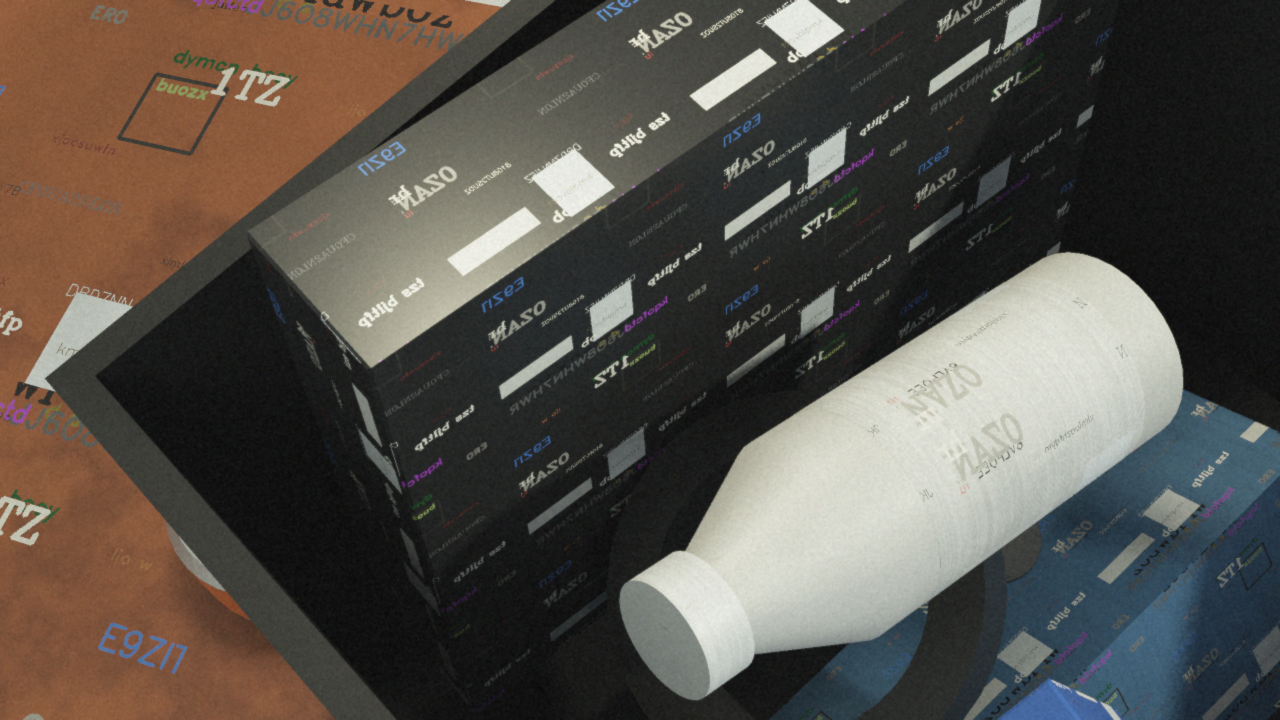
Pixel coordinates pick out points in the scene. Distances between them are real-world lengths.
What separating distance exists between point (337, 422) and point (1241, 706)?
0.887 feet

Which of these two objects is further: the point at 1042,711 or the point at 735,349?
the point at 735,349

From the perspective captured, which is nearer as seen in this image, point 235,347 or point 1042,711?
point 1042,711

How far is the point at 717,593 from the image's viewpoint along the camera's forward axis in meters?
0.41

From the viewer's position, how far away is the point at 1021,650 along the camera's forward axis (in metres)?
0.52

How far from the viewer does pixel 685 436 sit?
0.52 m

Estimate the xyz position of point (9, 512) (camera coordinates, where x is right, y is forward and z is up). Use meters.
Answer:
(-0.235, 0.710, -0.057)

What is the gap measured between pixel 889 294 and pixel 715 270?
0.10 meters

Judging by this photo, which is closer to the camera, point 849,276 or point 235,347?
point 235,347

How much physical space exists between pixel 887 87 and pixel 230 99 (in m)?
0.40

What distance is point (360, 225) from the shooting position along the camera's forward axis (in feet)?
1.38

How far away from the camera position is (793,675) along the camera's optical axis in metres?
0.61

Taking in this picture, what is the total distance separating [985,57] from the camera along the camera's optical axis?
1.634 feet

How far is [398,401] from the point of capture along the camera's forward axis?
1.369 feet

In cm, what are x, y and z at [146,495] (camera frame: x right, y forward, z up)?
(-11.3, 43.7, -3.1)

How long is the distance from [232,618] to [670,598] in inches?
12.08

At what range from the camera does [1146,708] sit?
1.704 ft
